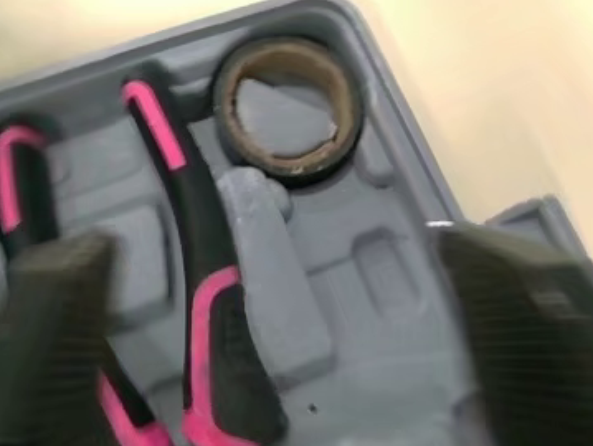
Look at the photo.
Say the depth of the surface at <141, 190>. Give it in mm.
174 millimeters
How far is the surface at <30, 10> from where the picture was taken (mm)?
192 millimeters
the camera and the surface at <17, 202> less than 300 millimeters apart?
yes
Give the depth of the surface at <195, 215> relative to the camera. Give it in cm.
16.3 centimeters
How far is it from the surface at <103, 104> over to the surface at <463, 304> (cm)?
12.0 centimeters
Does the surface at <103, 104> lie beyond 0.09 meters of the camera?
yes
